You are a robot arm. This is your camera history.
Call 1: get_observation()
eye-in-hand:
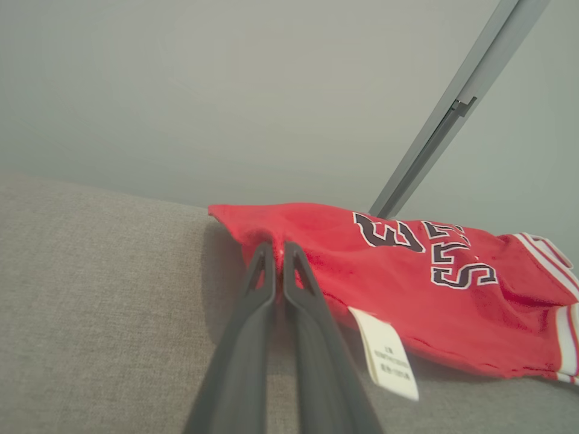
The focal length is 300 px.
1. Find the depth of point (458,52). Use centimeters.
40.8 cm.
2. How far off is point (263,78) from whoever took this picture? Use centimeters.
40.4 cm.
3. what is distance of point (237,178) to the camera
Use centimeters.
49.7 cm.
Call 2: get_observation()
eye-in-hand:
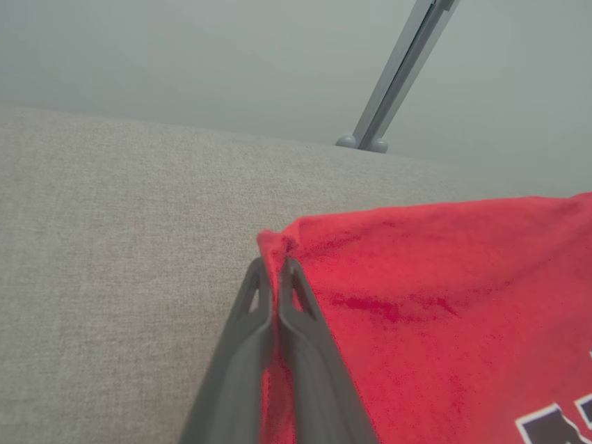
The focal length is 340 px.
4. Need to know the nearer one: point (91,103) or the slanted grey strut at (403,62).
Point (91,103).
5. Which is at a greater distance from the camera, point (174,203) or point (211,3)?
Point (211,3).
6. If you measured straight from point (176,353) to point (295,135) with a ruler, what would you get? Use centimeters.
54.3 cm.
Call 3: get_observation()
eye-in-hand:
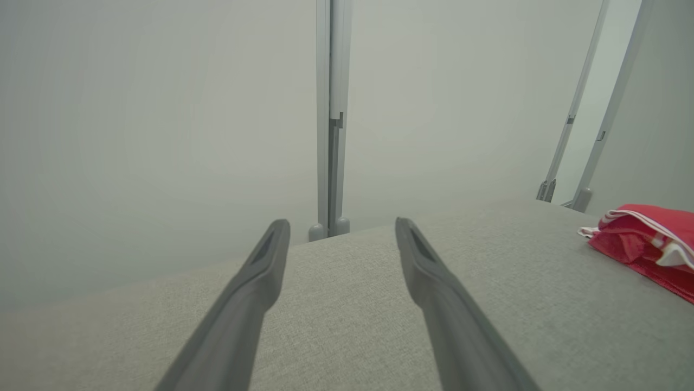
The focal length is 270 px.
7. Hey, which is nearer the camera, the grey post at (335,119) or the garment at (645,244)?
The garment.
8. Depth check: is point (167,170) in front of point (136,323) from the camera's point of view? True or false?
False.
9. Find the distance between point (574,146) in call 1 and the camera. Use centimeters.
52.7 cm.
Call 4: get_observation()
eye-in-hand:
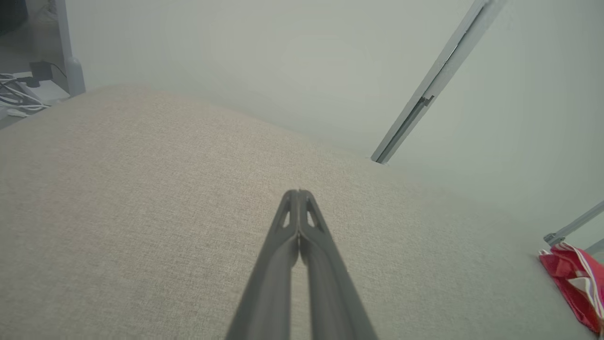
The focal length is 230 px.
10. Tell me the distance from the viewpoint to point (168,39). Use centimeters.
61.2 cm.
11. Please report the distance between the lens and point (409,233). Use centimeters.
34.1 cm.
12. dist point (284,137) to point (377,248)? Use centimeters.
26.1 cm.
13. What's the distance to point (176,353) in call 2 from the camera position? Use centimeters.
13.7 cm.
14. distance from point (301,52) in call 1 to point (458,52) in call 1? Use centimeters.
21.8 cm.
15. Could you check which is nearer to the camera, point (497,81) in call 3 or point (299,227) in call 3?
Point (299,227) in call 3.
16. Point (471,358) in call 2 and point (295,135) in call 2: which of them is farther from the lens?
Point (295,135) in call 2.
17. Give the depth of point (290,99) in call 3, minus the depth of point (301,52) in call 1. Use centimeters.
15.0 cm.
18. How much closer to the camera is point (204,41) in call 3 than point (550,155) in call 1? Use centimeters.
9.7 cm.
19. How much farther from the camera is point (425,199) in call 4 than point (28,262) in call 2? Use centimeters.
30.6 cm.
